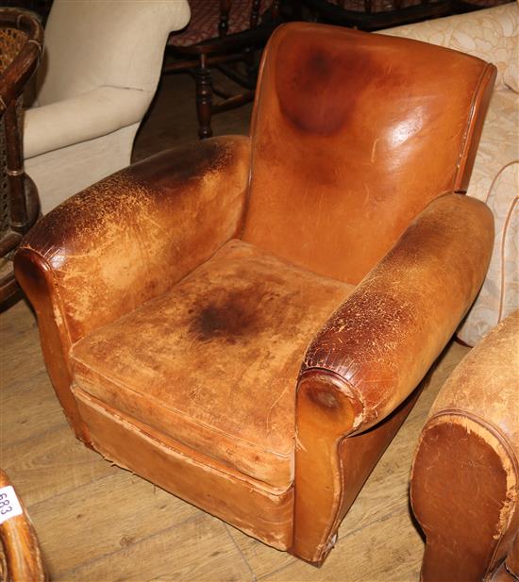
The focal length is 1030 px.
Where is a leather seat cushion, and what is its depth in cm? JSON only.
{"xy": [217, 357], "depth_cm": 189.0}
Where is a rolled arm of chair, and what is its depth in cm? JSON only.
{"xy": [127, 243], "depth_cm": 197.6}
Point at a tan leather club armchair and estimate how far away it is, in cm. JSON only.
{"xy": [273, 284], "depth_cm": 207.6}
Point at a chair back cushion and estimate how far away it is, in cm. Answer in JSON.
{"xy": [357, 141], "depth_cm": 204.2}
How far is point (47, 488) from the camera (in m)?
2.157
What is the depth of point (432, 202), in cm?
198.2
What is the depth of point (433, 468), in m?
1.636
